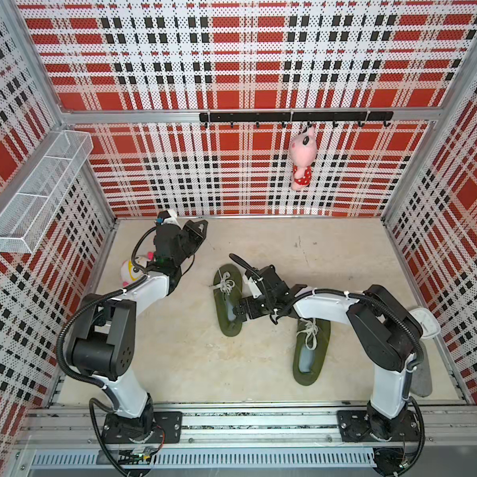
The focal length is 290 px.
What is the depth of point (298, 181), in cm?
101.6
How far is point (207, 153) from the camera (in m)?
1.05
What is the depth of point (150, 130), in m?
0.97
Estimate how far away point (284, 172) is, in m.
1.12
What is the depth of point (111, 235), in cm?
123.0
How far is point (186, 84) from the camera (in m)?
0.86
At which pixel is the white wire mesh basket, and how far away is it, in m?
(17, 230), 0.693 m
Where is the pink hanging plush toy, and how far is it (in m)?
(303, 143), 0.918 m
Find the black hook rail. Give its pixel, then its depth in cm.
(334, 118), 91.6 cm
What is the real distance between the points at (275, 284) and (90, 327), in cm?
44.3
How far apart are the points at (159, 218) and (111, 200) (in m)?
0.48
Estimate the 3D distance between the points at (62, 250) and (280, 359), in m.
0.77
